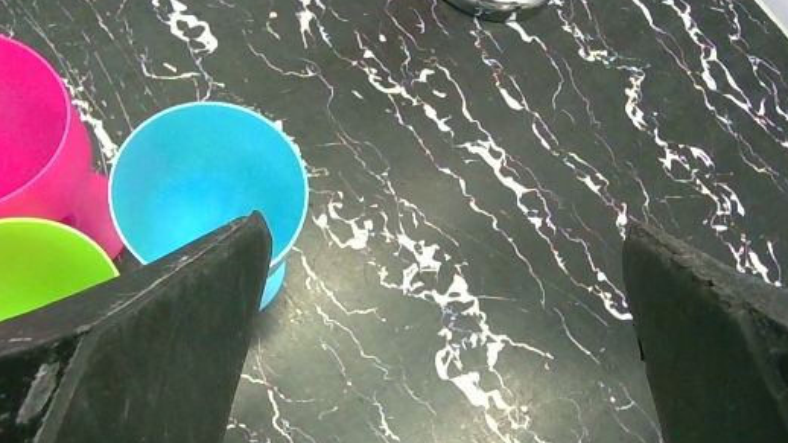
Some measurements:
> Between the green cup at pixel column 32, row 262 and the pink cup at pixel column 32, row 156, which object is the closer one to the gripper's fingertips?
The green cup
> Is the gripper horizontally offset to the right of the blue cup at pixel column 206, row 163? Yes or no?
Yes
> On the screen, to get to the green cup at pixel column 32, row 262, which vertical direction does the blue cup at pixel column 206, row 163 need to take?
Down
